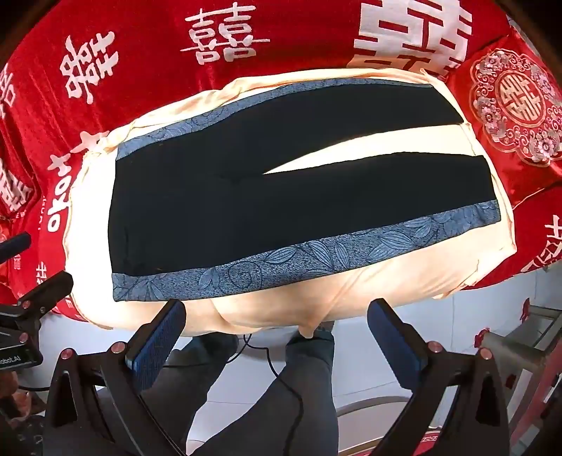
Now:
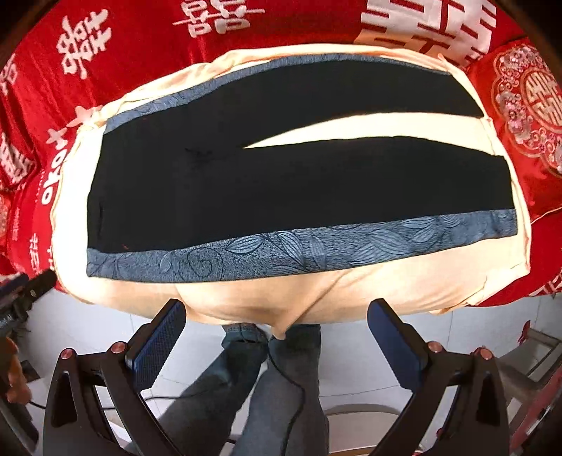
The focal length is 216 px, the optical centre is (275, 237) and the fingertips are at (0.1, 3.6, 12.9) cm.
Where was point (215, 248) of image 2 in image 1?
[255, 261]
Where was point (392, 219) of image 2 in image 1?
[397, 222]
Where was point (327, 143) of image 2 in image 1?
[339, 165]
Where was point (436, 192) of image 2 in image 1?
[429, 195]
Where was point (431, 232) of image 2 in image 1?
[428, 229]
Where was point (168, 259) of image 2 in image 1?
[209, 275]
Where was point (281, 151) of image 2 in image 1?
[300, 173]
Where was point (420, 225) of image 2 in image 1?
[419, 224]
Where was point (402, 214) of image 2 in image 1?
[404, 217]
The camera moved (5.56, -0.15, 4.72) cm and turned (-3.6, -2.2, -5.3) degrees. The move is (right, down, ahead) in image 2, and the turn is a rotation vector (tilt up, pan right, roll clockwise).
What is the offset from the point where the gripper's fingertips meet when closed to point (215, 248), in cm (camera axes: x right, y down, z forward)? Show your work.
Same point in image 1: (255, 261)
Lens distortion: small
Corrected for the turn = (255, 261) rotated by (3.6, 2.2, 5.3) degrees = (262, 246)
Disparity in x = 262 - 215 = 47 px
Pixels from centre = 262 - 275 = -13 px
Depth = (focal length × move right - pixels from centre × move ahead) / disparity = (216 × 5.56 - (-13) × 4.72) / 47 = (1200.96 - (-61.36)) / 47 = 1262.32 / 47 = 26.9 cm
Right of the camera ≈ -7.6 cm
Down from the camera ≈ 1.4 cm
Offset = (right, down, depth) - fingertips = (-7.6, 1.4, 26.9) - (0.1, 3.6, 12.9) = (-7.7, -2.2, 14.0) cm
Between the fingers? no
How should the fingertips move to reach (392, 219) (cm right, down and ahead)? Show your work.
Same point in image 1: (397, 222)
Lens distortion: too large to triangulate
Estimated depth ≈ 23.5 cm
Right of the camera ≈ 14.2 cm
Down from the camera ≈ -2.2 cm
Offset = (right, down, depth) - fingertips = (14.2, -2.2, 23.5) - (0.1, 3.6, 12.9) = (14.1, -5.8, 10.6) cm
Between the fingers? no
